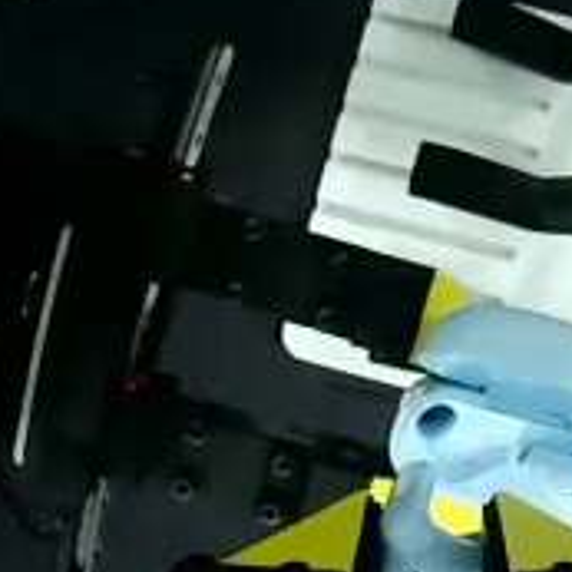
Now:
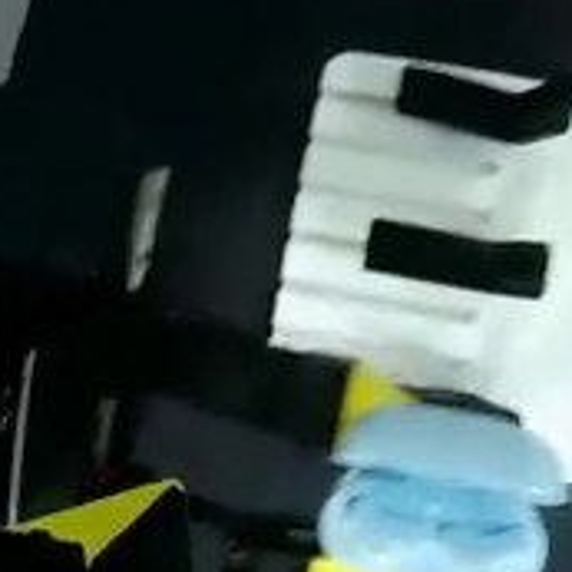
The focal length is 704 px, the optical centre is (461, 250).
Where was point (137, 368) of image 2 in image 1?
[184, 258]
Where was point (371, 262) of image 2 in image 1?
[416, 188]
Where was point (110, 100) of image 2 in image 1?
[143, 10]
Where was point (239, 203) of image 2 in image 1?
[274, 121]
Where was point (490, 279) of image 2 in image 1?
[536, 216]
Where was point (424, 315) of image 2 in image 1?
[464, 248]
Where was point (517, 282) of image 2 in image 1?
[567, 218]
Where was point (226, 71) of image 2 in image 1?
out of view
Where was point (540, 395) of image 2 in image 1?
out of view
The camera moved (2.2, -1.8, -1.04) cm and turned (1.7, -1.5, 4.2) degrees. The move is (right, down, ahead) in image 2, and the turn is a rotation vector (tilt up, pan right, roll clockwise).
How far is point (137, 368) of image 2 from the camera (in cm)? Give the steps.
Match in image 1: (184, 258)
Lens distortion: too large to triangulate
Depth: about 15.3 cm
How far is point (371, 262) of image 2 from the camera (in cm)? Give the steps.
Match in image 1: (416, 188)
Lens distortion: small
Without the rotation = (416, 188) rotated by (-1.7, 1.5, -4.2) degrees = (431, 212)
Shift in x = 431 - 371 = 60 px
Pixels from centre = 431 - 461 = -30 px
Depth = (focal length * move right - pixels from centre * move ahead) / shift = (704 * 2.2 - (-30) * (-1.04)) / 60 = (1548.8 - 31.2) / 60 = 1517.6 / 60 = 25.3 cm
